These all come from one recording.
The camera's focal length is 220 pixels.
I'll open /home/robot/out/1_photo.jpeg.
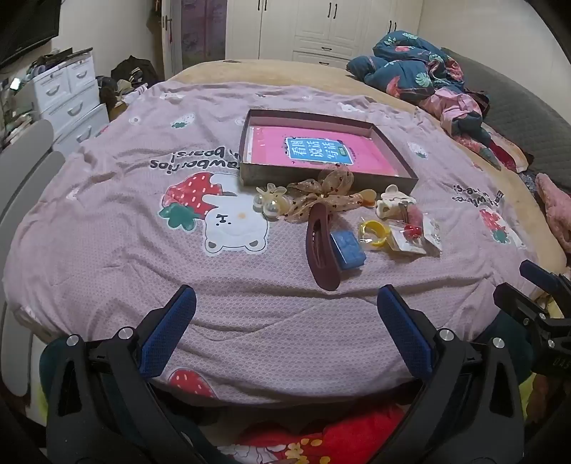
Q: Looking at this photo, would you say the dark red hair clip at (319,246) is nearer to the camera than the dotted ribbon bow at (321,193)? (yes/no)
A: Yes.
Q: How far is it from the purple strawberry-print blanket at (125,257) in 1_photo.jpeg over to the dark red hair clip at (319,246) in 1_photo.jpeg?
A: About 234 millimeters.
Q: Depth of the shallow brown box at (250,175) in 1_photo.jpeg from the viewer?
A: About 304 millimeters.
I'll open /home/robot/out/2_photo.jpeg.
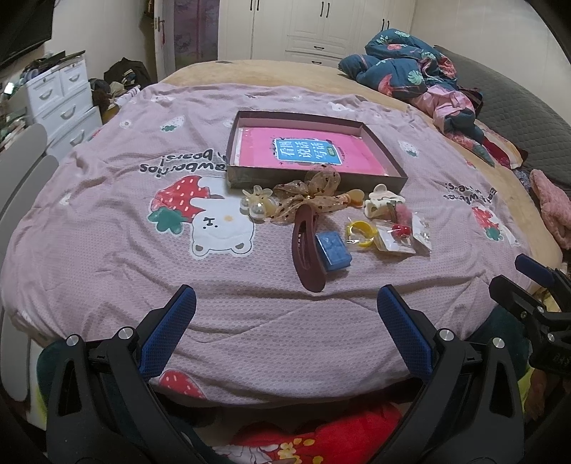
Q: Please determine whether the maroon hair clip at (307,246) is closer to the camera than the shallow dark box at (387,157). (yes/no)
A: Yes.
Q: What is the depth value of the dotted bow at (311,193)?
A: About 296 millimeters.
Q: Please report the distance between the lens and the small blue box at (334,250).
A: About 234 millimeters.
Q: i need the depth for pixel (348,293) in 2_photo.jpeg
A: About 222 millimeters.
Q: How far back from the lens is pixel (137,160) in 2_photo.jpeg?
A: About 332 millimeters.
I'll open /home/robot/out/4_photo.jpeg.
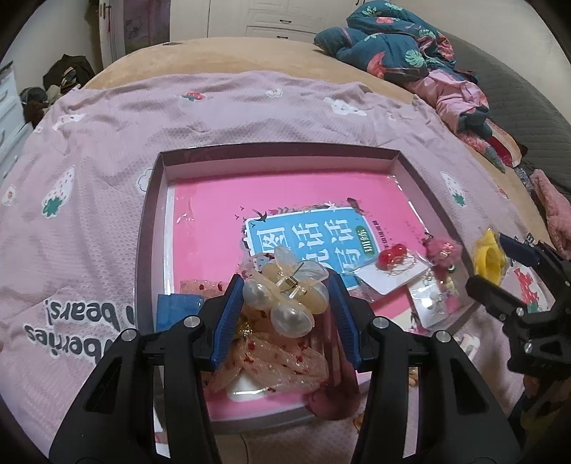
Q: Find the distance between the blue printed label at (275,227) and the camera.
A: About 198 millimeters.
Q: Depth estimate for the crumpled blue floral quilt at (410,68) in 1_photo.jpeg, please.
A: About 863 millimeters.
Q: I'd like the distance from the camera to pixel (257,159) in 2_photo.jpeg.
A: About 371 millimeters.
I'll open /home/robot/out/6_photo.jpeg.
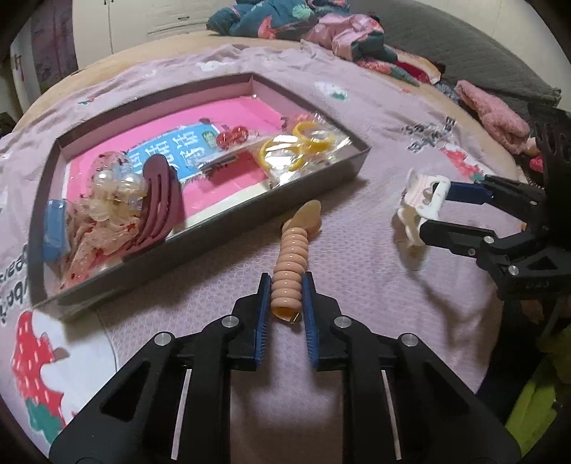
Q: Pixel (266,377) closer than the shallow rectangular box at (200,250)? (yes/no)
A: Yes.
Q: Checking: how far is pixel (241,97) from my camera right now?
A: About 282 millimeters.
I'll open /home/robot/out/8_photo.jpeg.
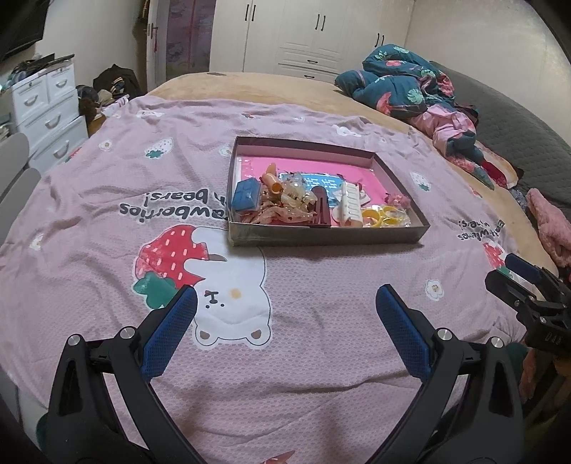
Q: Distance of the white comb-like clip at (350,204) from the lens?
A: About 291 millimeters.
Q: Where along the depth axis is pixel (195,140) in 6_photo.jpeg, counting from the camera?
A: About 204 millimeters.
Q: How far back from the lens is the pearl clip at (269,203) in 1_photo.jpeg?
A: About 274 millimeters.
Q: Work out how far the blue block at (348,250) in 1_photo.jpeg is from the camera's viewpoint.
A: About 230 millimeters.
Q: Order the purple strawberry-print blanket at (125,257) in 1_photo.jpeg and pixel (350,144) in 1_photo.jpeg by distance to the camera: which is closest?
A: The purple strawberry-print blanket at (125,257) in 1_photo.jpeg.
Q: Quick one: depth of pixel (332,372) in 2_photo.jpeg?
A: About 175 millimeters.
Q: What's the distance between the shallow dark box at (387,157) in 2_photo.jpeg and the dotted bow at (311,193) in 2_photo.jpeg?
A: About 221 millimeters.
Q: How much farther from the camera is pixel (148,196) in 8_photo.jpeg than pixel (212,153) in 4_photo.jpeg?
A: 78 millimeters.
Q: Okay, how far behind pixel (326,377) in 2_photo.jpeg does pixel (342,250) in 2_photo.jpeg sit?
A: About 63 millimeters.
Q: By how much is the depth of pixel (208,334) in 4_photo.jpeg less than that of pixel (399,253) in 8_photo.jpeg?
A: 224 millimeters.
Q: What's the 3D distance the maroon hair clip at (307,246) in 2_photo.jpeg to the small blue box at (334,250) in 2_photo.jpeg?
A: About 30 millimeters.
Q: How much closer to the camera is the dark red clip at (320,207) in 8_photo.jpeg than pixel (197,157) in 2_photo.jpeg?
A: 52 millimeters.
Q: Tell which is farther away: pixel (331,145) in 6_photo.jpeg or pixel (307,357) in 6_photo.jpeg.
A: Pixel (331,145) in 6_photo.jpeg.
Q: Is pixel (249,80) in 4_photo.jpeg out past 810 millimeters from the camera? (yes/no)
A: No.
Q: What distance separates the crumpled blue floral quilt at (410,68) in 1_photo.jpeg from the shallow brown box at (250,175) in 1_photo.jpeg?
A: About 1279 millimeters.
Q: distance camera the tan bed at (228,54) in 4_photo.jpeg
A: About 617 millimeters.
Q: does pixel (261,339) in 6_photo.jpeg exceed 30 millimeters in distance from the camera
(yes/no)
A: Yes.
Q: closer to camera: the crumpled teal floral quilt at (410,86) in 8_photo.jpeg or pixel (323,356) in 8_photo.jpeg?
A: Pixel (323,356) in 8_photo.jpeg.
